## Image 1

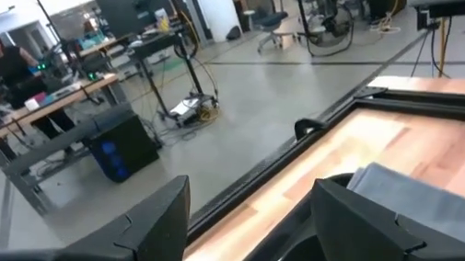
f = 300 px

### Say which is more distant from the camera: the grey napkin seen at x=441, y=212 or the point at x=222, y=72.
point at x=222, y=72

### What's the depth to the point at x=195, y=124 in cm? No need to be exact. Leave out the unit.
340

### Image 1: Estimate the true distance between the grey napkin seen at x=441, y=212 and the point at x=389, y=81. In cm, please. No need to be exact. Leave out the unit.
49

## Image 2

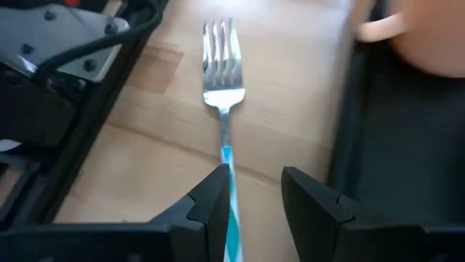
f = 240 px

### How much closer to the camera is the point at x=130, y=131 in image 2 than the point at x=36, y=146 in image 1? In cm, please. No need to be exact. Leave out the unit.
259

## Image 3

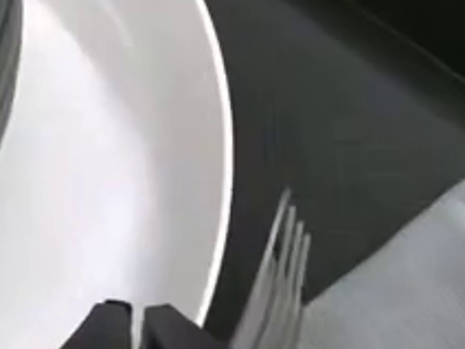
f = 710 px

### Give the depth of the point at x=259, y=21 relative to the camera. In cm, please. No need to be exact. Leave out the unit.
22

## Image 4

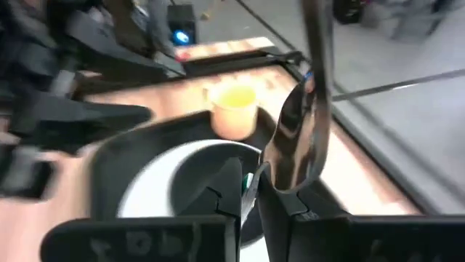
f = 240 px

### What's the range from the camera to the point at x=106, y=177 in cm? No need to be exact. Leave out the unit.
41

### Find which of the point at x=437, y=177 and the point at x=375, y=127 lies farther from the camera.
point at x=375, y=127

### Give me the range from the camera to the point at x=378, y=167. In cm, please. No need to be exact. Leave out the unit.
43

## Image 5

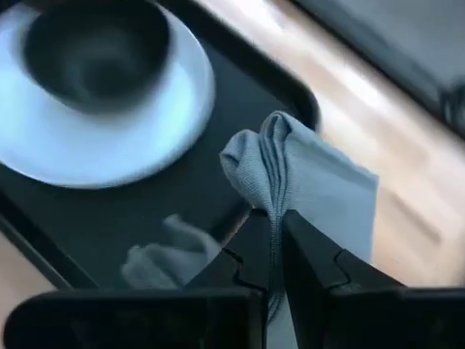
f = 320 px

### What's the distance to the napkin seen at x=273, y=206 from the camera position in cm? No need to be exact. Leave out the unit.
10

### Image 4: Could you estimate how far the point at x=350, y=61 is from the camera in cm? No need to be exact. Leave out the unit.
244

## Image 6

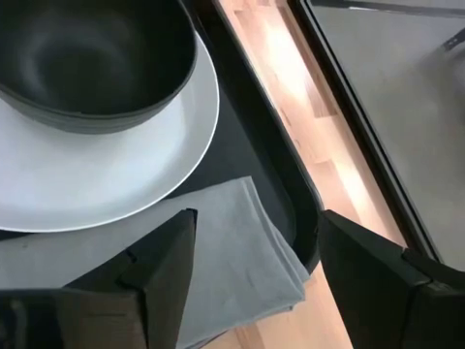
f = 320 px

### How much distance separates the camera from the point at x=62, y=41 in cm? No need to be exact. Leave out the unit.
25

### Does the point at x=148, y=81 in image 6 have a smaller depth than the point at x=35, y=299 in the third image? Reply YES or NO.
NO

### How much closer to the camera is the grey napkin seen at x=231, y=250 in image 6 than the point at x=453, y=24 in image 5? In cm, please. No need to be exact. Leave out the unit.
27

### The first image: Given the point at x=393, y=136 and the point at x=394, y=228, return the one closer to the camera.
point at x=394, y=228

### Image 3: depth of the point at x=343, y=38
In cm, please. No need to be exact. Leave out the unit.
21

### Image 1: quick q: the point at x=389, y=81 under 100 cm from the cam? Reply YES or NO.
YES

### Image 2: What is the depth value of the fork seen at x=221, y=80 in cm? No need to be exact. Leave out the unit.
17

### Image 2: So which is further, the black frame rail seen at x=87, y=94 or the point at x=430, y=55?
black frame rail seen at x=87, y=94

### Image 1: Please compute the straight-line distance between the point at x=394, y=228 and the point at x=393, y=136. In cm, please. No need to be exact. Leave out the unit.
62

